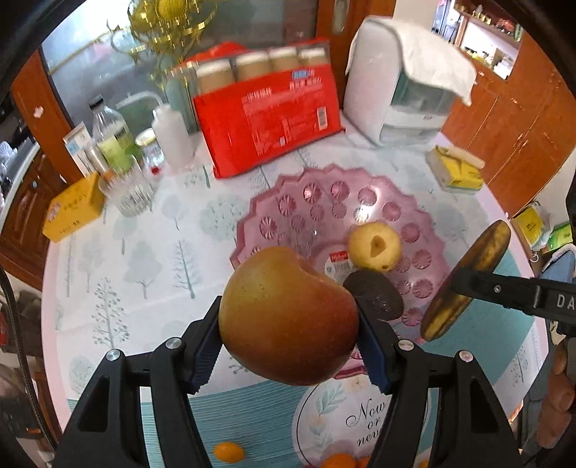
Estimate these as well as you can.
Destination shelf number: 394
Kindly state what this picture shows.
The picture shows a black gripper holding a round, orange-brown object over a cluttered table with a patterned tablecloth.

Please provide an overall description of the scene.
A black gripper holds a large, round, orange-brown object above a table covered with a patterned cloth. Beneath it lies a dotted pinkish-purple surface bearing a yellowish round item, a dark oval item and a ridged brown elongated item. A red container, a white appliance draped with a cloth, and several bottles and boxes stand around the far side of the table.

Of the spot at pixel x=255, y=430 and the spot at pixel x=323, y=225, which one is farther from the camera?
spot at pixel x=323, y=225

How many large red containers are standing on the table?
There is one large red container on the table.

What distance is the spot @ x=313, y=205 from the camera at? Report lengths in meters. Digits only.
0.316

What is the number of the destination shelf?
The destination shelf number is 394.

